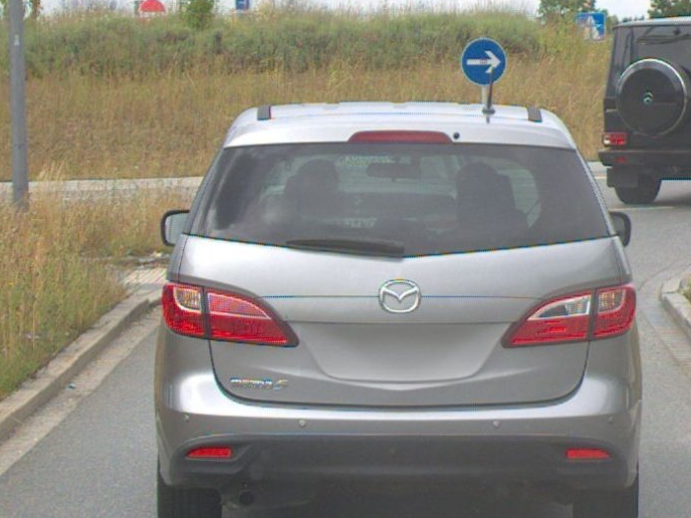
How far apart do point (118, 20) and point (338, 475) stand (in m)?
38.3

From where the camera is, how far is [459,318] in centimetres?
1157

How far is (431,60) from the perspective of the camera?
163ft

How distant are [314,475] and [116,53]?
124ft

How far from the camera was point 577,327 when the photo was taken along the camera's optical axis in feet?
38.2

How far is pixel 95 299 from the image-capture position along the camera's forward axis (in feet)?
69.6

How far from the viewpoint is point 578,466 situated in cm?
1164

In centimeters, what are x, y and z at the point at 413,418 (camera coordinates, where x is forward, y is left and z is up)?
(1161, -23, -53)

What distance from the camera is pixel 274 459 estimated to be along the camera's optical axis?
11619 millimetres

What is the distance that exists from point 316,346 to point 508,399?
68cm

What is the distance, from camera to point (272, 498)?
11.7 metres

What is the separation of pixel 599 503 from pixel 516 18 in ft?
133

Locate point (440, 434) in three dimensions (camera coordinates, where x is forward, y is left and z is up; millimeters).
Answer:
(11521, -317, -581)

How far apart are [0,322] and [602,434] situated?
8.14 m

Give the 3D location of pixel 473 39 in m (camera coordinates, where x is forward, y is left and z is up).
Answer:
(50.44, -1.87, 3.20)

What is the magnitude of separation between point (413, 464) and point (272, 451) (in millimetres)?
477

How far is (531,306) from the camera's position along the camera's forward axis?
38.2 feet

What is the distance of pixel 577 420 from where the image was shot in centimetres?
1159
